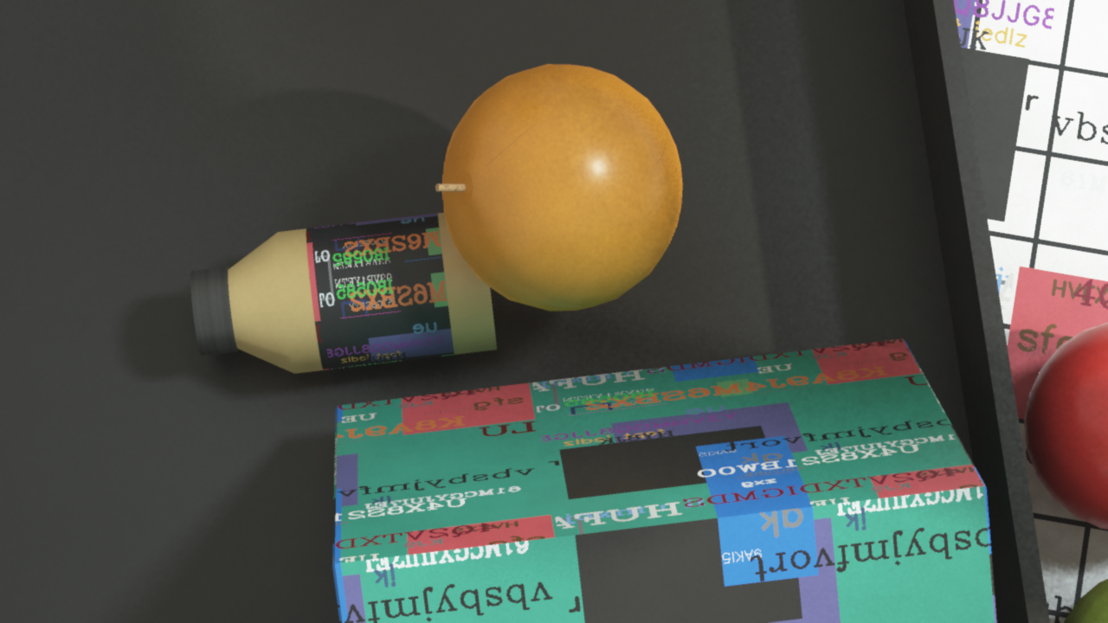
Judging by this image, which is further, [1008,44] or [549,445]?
[1008,44]

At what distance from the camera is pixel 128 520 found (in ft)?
4.003

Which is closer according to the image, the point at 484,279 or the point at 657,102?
the point at 484,279

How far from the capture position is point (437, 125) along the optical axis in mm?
1254

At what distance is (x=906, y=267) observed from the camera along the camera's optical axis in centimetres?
124.0

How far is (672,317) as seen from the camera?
1.236 m

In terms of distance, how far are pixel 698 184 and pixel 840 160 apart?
53mm

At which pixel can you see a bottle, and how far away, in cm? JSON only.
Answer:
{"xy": [346, 298], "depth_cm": 118.8}

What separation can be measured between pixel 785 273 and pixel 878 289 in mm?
34

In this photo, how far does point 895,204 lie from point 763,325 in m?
0.066

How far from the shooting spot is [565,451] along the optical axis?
1122 millimetres

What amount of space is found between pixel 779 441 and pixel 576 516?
8.4cm

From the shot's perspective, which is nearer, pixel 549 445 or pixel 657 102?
pixel 549 445

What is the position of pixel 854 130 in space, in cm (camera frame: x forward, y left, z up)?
(125.2, -10.9, 6.6)

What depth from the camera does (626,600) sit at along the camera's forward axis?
1.050 m

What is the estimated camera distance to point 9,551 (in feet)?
3.995

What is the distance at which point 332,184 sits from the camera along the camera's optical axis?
124.9 cm

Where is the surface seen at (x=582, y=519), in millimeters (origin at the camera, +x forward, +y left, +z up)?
(1056, -9, -64)
